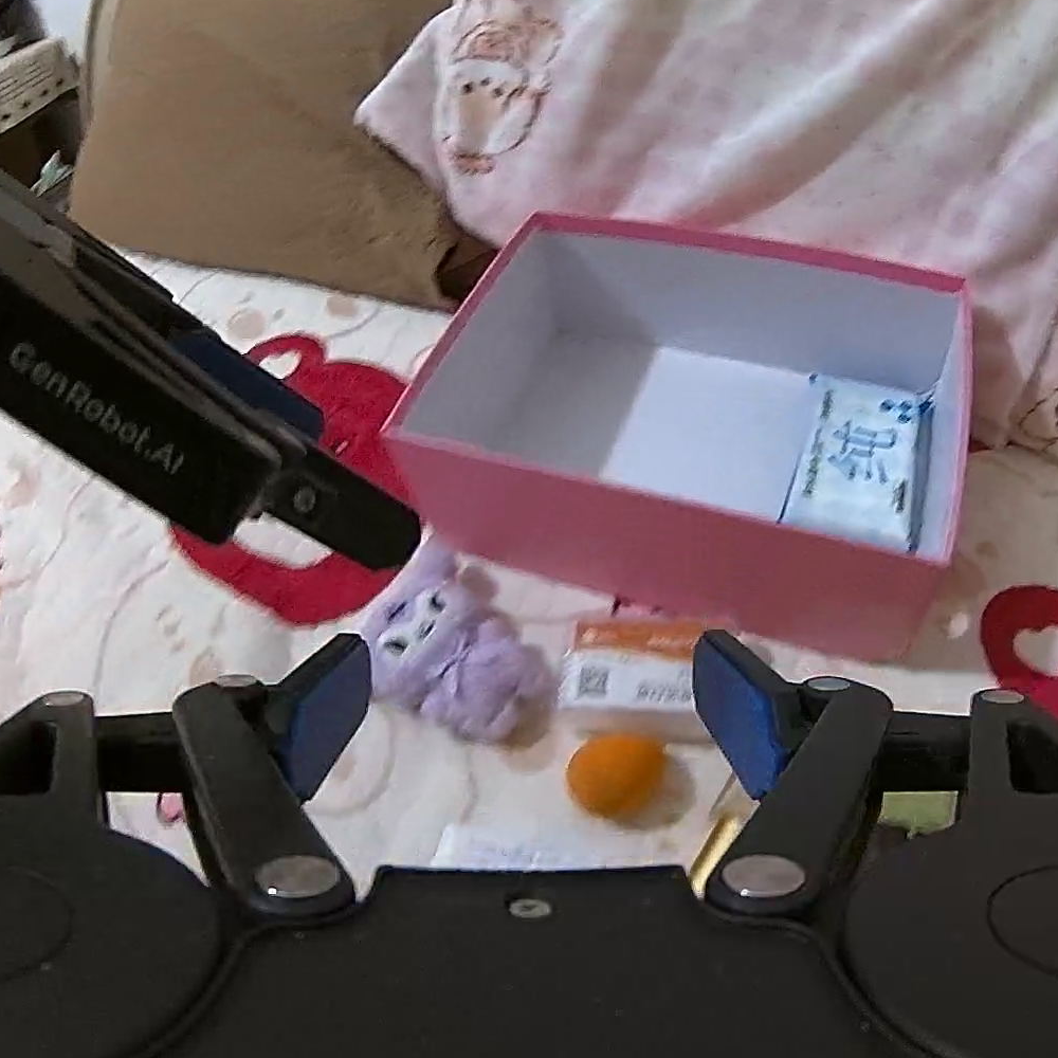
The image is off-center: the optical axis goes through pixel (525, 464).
**Assuming the axes x right, y down, z forward, what is the location of the purple plush in metres relative to the camera?**
[-0.040, 0.091, 0.394]

